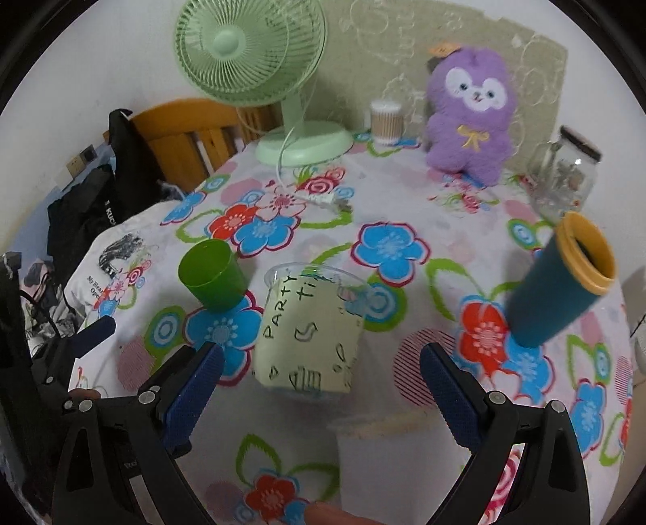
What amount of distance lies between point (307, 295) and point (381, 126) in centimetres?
36.1

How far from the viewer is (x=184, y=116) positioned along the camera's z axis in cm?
50.0

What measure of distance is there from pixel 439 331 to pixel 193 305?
0.228 m

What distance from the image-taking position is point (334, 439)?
0.144 meters

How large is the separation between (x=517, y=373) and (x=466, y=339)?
60mm

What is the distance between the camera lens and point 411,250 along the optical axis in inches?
9.29

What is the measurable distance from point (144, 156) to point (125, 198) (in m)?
0.170

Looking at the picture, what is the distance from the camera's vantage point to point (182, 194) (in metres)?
0.771

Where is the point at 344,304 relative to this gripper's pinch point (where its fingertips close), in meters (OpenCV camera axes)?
(0.012, -0.020, 0.009)

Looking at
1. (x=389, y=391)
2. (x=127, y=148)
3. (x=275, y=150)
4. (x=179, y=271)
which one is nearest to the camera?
(x=389, y=391)

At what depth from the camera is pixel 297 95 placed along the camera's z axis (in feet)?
1.033

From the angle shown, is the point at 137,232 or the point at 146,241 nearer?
the point at 146,241

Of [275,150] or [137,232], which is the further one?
[137,232]

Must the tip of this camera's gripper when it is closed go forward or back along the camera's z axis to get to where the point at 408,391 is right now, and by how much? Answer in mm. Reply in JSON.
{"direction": "forward", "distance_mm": 29}

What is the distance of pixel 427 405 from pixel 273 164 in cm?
37.7

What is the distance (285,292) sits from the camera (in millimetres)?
141

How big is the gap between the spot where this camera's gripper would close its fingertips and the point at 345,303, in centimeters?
2.6

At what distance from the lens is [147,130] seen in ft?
1.906

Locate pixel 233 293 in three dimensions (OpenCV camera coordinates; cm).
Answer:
(-7.7, 1.6, 20.9)

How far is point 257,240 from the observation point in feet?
0.874

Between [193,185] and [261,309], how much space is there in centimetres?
73.9

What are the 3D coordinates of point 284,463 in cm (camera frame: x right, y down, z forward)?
(-2.5, 13.1, 13.6)

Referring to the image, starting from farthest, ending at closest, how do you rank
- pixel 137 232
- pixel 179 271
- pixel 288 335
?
pixel 137 232 > pixel 179 271 > pixel 288 335

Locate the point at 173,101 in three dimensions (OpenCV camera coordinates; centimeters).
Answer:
(-41.2, -48.2, 47.2)

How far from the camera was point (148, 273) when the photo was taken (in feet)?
0.843

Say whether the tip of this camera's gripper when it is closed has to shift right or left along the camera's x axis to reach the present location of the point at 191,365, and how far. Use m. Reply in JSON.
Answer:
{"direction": "left", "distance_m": 0.055}
